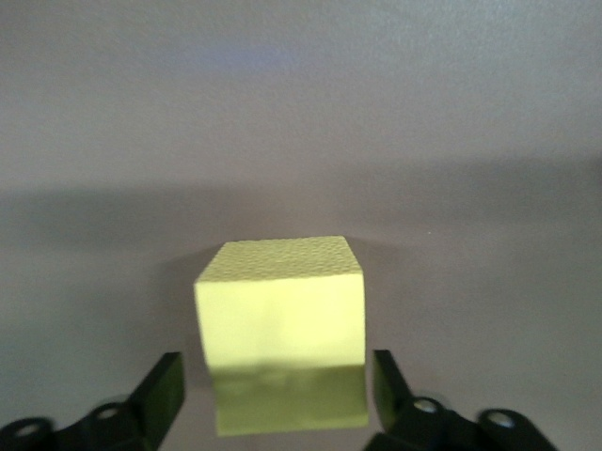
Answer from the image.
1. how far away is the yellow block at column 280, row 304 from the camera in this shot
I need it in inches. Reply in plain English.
In camera coordinates, the yellow block at column 280, row 304 has a depth of 5.0 in.
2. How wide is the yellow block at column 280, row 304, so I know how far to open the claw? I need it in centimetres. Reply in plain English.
The width of the yellow block at column 280, row 304 is 5.9 cm.
